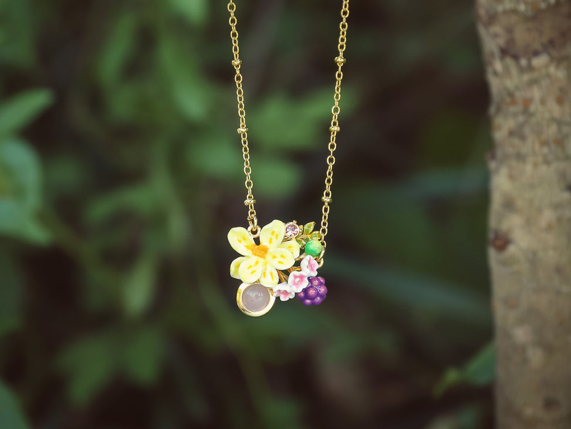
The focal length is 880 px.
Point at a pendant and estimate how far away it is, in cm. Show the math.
Pixel: (276, 267)
Edge pixels: (234, 278), (322, 250)
Apparent size = √((322 − 234)² + (278 − 250)²) = 92 px
Real size ≈ 2.3 cm
Depth = focal length × real size / apparent size = 880 × 2.3 / 92 = 22.0 cm
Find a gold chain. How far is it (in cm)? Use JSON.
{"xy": [240, 81], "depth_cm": 23.4}
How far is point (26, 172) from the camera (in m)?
0.27
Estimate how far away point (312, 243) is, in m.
0.22
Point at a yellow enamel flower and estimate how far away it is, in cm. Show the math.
Pixel: (261, 254)
Edge pixels: (231, 264), (297, 242)
Apparent size = √((297 − 231)² + (264 − 242)²) = 70 px
Real size ≈ 1.8 cm
Depth = focal length × real size / apparent size = 880 × 1.8 / 70 = 22.6 cm
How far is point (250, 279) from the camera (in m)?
0.22
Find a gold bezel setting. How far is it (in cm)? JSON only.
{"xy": [252, 311], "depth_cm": 22.1}
